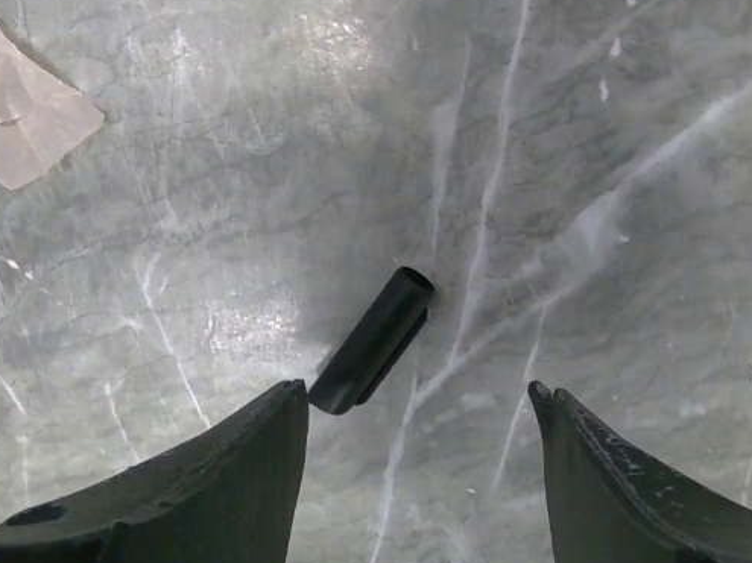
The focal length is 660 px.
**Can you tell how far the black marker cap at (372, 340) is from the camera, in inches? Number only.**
6.4

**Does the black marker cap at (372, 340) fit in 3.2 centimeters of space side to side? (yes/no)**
Yes.

